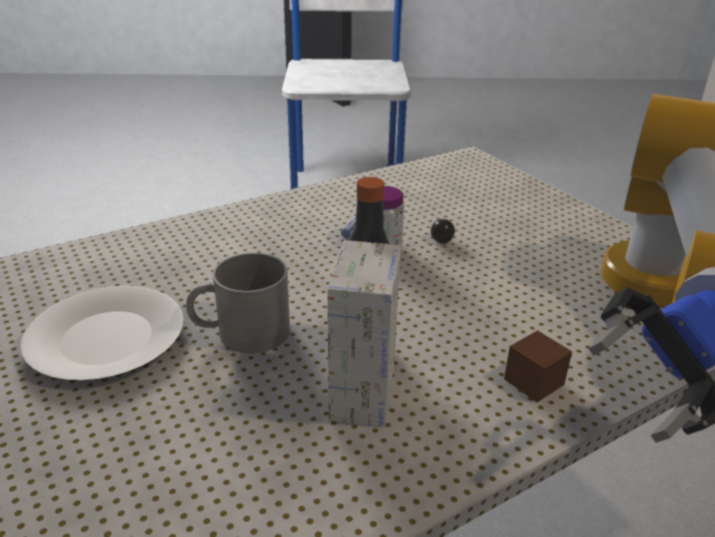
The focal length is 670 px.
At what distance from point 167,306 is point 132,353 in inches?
3.51

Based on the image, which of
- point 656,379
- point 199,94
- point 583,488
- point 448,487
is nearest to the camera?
point 448,487

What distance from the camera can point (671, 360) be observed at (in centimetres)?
63.5

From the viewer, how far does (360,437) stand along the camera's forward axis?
0.716 m

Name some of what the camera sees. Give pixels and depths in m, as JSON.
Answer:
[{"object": "box", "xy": [362, 331], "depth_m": 0.665}, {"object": "mug", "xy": [248, 311], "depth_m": 0.799}]

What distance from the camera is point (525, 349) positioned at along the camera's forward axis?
76.8 centimetres

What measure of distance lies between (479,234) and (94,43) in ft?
11.498

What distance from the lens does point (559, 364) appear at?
76.0 centimetres

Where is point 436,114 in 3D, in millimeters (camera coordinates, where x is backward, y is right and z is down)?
(-3451, 410, -800)

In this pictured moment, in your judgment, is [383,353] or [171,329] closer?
[383,353]

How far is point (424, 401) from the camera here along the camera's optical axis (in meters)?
0.765

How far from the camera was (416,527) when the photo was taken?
62.1cm

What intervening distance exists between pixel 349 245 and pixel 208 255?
38.8 cm

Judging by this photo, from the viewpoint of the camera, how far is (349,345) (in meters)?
0.677

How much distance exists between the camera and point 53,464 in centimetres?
67.8

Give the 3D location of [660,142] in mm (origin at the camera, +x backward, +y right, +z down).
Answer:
(-793, 362, -150)

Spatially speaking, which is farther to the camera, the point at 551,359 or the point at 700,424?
the point at 551,359

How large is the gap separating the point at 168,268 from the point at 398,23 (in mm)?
1797
